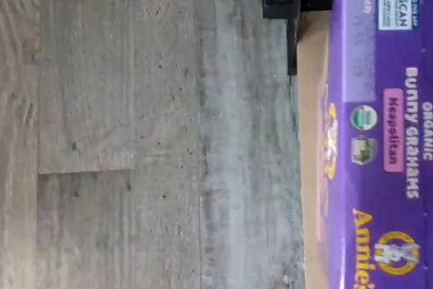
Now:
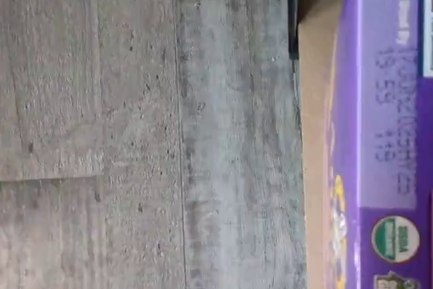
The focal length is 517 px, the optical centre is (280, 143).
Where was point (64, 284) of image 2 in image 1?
[98, 259]
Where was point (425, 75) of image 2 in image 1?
[380, 29]
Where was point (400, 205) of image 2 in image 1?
[366, 99]
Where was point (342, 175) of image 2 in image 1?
[333, 101]
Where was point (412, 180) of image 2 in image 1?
[373, 85]
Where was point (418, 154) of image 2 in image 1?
[376, 71]
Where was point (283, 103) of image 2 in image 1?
[282, 111]
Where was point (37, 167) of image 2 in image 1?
[79, 162]
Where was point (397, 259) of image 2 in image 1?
[364, 128]
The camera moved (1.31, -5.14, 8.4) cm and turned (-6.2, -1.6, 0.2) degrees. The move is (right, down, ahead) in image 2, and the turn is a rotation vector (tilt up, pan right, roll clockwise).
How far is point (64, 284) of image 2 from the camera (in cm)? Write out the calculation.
Same point in image 1: (98, 259)
Lens distortion: small
Corrected for the turn = (98, 259) rotated by (6.2, 1.6, -0.2) degrees = (117, 201)
Disparity in y = 201 - 284 = -83 px
Pixels from centre = 201 - 143 = 58 px
Depth = (focal length * move down - pixels from centre * move ahead) / disparity = (517 * (-5.14) - 58 * 8.4) / (-83) = (-2657.38 - 487.2) / (-83) = -3144.58 / (-83) = 37.9 cm
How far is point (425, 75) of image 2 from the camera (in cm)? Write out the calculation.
Same point in image 1: (380, 29)
Lens distortion: small
Corrected for the turn = (380, 29) rotated by (6.2, 1.6, -0.2) degrees = (398, -33)
Disparity in y = -33 - 75 = -108 px
Pixels from centre = -33 - 143 = -176 px
Depth = (focal length * move down - pixels from centre * move ahead) / disparity = (517 * (-5.14) - (-176) * 8.4) / (-108) = (-2657.38 - (-1478.4)) / (-108) = -1178.98 / (-108) = 10.9 cm
